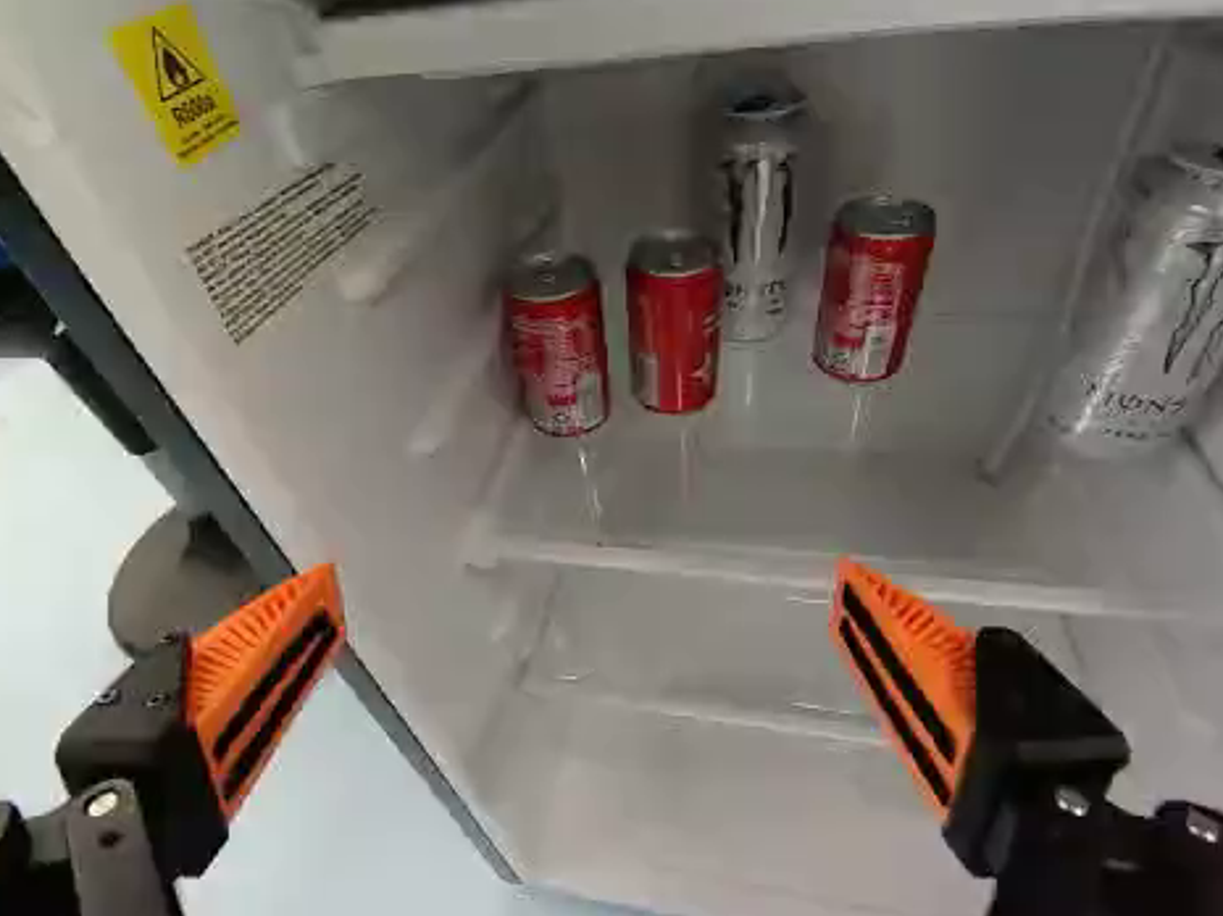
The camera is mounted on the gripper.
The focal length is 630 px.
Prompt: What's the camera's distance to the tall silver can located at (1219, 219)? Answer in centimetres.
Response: 25 cm

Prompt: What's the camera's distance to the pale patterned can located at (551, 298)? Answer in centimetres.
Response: 35 cm

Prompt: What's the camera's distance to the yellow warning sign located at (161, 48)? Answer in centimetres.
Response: 16 cm

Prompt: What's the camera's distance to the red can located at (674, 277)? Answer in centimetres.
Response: 35 cm

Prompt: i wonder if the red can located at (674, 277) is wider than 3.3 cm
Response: yes

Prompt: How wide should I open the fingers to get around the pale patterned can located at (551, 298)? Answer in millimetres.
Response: 56 mm

